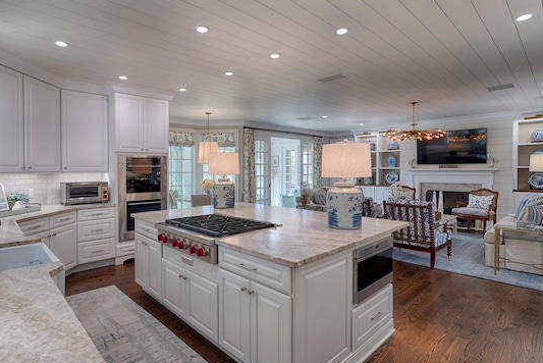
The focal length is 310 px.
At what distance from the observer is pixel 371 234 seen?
2239mm

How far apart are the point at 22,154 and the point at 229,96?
2852 millimetres

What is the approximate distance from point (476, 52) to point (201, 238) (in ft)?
10.9

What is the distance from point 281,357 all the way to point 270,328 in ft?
0.52

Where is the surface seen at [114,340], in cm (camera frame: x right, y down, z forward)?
(-128, 129, 244)

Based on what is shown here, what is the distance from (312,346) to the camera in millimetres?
1809

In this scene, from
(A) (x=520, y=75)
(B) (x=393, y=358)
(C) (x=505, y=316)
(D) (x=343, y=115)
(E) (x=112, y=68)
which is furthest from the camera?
(D) (x=343, y=115)

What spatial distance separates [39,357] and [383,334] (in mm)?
2429

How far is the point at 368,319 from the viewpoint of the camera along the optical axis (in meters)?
2.31

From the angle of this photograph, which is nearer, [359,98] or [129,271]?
[129,271]

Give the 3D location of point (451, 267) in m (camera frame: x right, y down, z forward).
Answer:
(2.45, 1.18, 4.44)

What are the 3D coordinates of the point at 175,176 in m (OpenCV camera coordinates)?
(-2.12, -0.10, 6.76)

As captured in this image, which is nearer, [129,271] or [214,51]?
[214,51]

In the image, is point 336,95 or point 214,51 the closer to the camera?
point 214,51

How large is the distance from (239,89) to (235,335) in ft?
11.3

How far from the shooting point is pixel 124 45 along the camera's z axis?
114 inches

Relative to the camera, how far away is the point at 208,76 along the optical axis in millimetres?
3933

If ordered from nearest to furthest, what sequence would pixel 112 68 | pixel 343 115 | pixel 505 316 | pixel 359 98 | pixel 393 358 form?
pixel 393 358 → pixel 505 316 → pixel 112 68 → pixel 359 98 → pixel 343 115

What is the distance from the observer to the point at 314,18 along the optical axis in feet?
8.23

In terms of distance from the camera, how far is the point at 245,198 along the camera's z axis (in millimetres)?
7285

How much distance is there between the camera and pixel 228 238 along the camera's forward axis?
84.1 inches

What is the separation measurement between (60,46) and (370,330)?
367 centimetres

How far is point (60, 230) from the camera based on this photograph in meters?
3.60
